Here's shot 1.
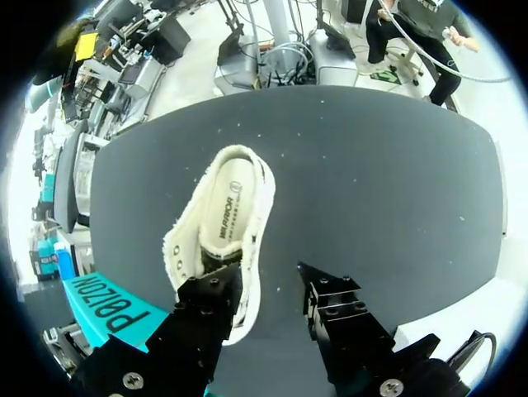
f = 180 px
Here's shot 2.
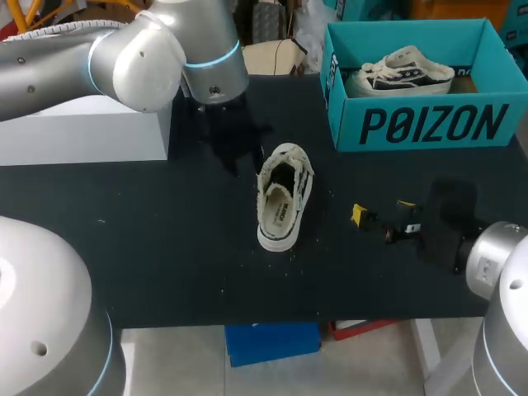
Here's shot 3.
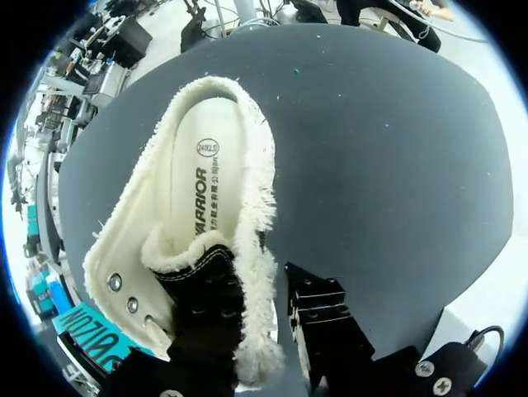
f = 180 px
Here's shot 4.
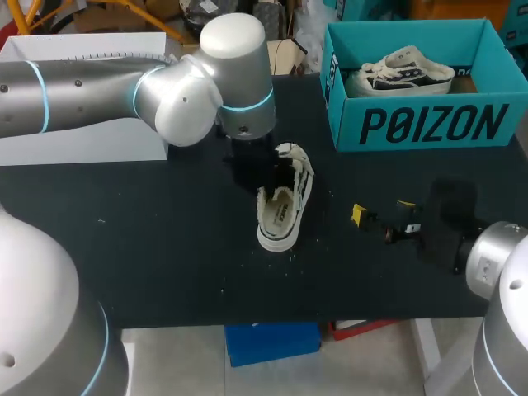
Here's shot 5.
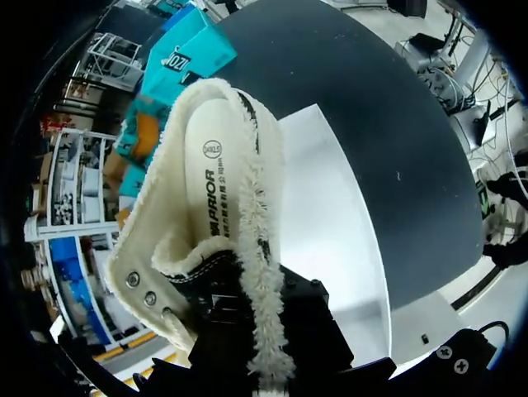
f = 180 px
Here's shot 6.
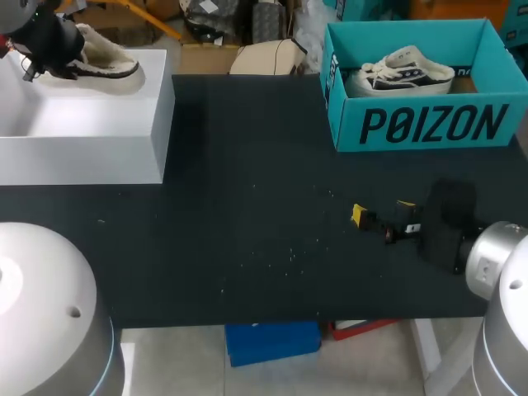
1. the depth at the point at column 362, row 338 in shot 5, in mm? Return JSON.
{"value_mm": 261}
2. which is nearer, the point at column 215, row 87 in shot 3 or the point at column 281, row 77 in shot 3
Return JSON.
{"value": "point at column 215, row 87 in shot 3"}
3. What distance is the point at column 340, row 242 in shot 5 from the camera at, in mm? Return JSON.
{"value_mm": 295}
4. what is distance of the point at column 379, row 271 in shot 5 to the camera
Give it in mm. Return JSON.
{"value_mm": 263}
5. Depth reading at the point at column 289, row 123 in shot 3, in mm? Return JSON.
{"value_mm": 124}
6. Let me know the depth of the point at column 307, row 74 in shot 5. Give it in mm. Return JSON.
{"value_mm": 311}
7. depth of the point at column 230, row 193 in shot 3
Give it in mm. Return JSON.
{"value_mm": 91}
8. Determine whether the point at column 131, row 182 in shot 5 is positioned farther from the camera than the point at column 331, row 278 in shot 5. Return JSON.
{"value": true}
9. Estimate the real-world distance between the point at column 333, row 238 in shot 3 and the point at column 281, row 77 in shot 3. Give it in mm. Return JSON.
{"value_mm": 140}
